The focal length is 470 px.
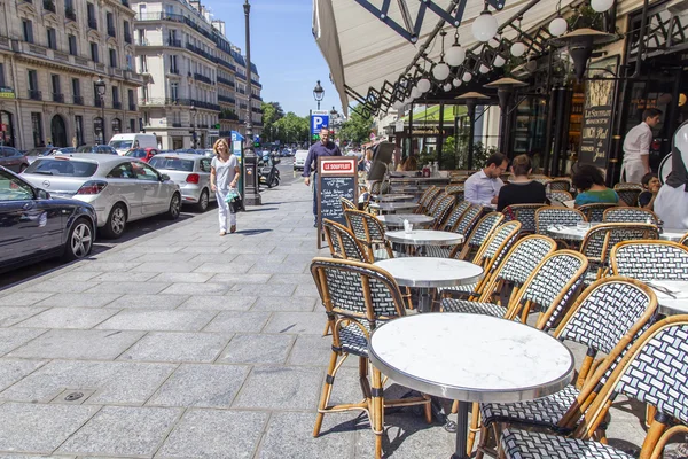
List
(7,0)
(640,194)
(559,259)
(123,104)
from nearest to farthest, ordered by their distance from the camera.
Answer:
(559,259)
(640,194)
(7,0)
(123,104)

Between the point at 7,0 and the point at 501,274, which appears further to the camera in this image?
the point at 7,0

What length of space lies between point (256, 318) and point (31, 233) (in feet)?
10.8

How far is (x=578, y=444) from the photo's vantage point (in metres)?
1.70

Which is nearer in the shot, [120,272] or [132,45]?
[120,272]

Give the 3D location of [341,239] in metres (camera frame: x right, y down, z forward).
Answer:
(-0.02, 0.08, 3.64)

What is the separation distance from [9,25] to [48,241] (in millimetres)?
36873

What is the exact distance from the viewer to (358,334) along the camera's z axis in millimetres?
2658

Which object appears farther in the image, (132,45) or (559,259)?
(132,45)

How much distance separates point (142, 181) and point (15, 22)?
114 ft

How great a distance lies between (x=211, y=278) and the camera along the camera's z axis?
5656 millimetres

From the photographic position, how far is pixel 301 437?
2504 mm

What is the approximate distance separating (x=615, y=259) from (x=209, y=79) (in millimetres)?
76991

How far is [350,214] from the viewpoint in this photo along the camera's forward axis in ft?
16.1

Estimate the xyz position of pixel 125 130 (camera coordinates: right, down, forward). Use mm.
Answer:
(-22296, -10124, 48250)

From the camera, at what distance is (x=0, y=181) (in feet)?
17.9

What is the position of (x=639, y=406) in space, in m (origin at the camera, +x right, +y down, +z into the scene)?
(1.73, 1.04, 2.78)

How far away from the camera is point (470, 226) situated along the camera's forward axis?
457cm

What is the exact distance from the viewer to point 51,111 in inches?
1484

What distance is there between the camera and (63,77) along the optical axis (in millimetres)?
39375

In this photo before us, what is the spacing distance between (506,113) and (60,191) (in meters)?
9.17

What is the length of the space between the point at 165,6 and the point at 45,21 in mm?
27993

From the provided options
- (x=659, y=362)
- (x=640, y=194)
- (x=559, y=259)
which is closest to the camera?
(x=659, y=362)
